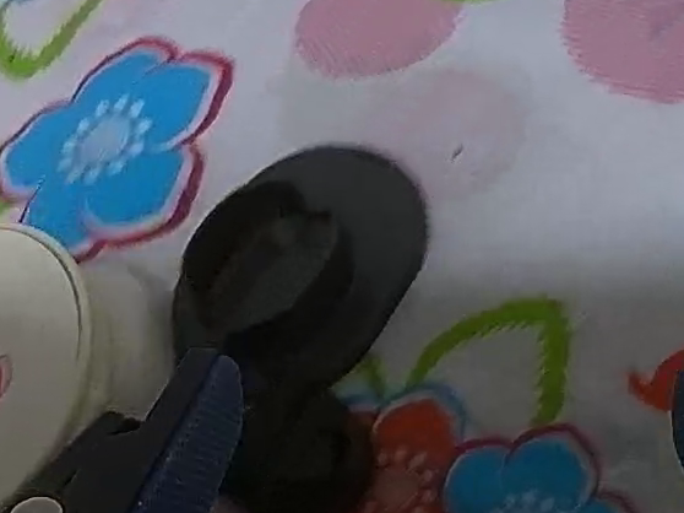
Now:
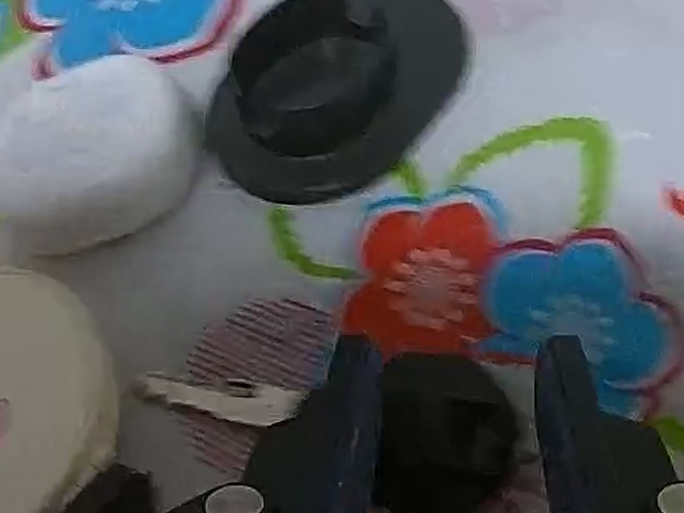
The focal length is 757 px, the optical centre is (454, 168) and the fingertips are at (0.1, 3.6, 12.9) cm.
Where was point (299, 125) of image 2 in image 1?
[257, 330]
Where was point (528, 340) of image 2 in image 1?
out of view
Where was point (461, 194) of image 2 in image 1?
[421, 391]
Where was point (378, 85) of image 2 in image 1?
[333, 278]
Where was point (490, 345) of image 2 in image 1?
out of view
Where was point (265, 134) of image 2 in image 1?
[225, 340]
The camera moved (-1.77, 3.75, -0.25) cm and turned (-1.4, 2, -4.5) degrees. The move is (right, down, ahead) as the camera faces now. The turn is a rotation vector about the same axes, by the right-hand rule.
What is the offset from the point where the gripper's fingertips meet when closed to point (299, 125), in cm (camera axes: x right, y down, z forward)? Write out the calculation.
In image 1: (257, 330)
Lens distortion: small
Without the rotation = (257, 330) rotated by (1.4, -2, 4.5) degrees = (218, 295)
Shift in y = 295 − 125 = 170 px
Pixels from centre = 295 − 168 = 127 px
Depth = (focal length × move down − pixels from centre × move ahead) / shift = (757 × 3.75 − 127 × (-0.25)) / 170 = (2838.75 − (-31.75)) / 170 = 2870.5 / 170 = 16.9 cm
Right of the camera = (x − centre x) × depth / focal length = (299 − 454) × 16.9 / 757 = -3.5 cm
Down from the camera = (y − centre y) × depth / focal length = (125 − 168) × 16.9 / 757 = -1.0 cm
From the fingertips = (right, down, depth) − fingertips = (-3.5, -1.0, 16.9) − (0.1, 3.6, 12.9) = (-3.6, -4.6, 4.0) cm
Between the fingers? no
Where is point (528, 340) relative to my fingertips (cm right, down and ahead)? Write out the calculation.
In image 1: out of view, so can't triangulate
Depth by eye ≈ 14.0 cm
Right of the camera = (x − centre x) × depth / focal length = (528 − 454) × 14.0 / 757 = 1.4 cm
Down from the camera = (y − centre y) × depth / focal length = (340 − 168) × 14.0 / 757 = 3.2 cm
From the fingertips = (right, down, depth) − fingertips = (1.4, 3.2, 14.0) − (0.1, 3.6, 12.9) = (1.3, -0.4, 1.1) cm
Between the fingers? maybe
